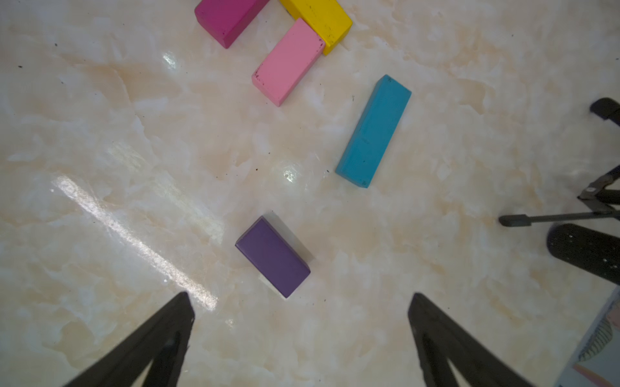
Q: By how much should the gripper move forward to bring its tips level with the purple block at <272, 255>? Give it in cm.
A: Roughly 7.4 centimeters.
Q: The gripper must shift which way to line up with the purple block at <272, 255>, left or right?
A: Left, that's it.
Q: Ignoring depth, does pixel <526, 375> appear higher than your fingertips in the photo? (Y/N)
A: N.
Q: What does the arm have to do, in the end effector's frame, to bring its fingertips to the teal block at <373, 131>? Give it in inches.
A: The gripper should go 2.4 inches to the right, 1.7 inches up and 5.1 inches forward.
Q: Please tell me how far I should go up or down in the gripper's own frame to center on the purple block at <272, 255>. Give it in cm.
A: Go 3.9 centimeters down.
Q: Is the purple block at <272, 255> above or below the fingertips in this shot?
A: The purple block at <272, 255> appears above the fingertips in the shot.
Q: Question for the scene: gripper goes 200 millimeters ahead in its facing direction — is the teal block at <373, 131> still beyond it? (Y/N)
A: N
